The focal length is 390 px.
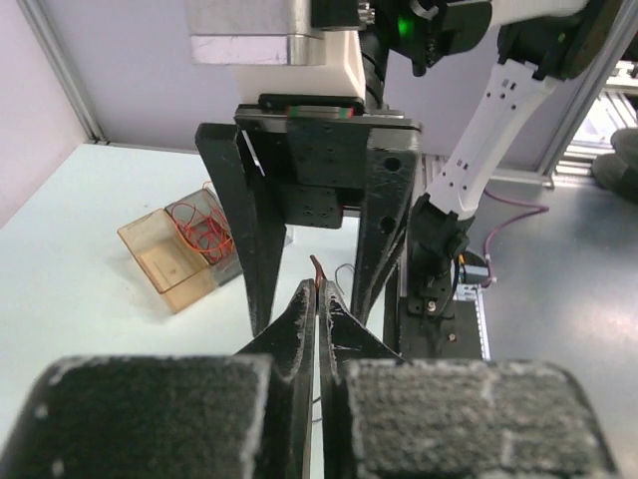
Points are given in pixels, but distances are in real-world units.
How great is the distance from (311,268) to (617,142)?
2.171 feet

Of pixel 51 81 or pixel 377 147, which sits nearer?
pixel 377 147

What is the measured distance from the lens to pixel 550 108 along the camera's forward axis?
0.734 metres

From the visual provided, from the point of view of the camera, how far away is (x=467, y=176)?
49.9 centimetres

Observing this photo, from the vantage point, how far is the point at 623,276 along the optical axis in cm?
65.2

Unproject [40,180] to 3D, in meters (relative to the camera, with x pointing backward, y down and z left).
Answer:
(-0.790, -0.128, 0.578)

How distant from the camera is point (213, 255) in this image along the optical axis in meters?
0.626

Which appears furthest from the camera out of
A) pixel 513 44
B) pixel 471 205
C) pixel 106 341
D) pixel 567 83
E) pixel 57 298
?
pixel 567 83

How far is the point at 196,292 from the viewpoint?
1.960 feet

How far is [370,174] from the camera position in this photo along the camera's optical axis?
175 millimetres

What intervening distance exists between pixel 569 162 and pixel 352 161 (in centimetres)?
85.2

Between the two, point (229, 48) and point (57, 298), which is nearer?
point (229, 48)

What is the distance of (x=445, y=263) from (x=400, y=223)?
443 millimetres

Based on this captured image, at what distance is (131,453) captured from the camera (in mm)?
30

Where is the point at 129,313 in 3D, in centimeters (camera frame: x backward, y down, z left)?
(-59.4, 10.9, 29.7)

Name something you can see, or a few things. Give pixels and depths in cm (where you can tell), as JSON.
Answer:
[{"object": "small orange-red wire coil", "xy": [200, 228]}, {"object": "orange plastic box", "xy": [164, 261], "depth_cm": 66.1}]

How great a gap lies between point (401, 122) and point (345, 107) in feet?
0.088

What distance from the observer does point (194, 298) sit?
60.4 centimetres
